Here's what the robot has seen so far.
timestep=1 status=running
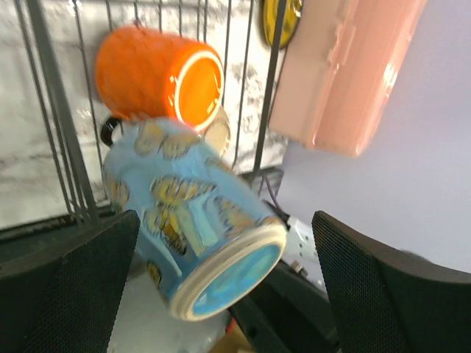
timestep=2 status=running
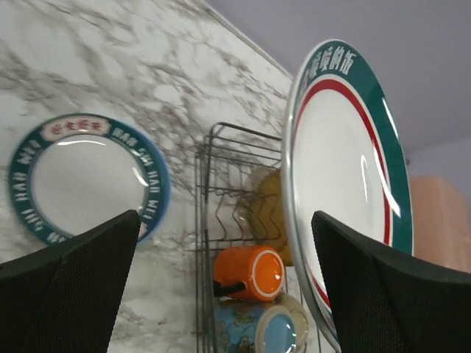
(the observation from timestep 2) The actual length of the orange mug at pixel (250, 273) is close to 116 millimeters.
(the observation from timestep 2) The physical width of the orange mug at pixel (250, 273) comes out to 80 millimeters.
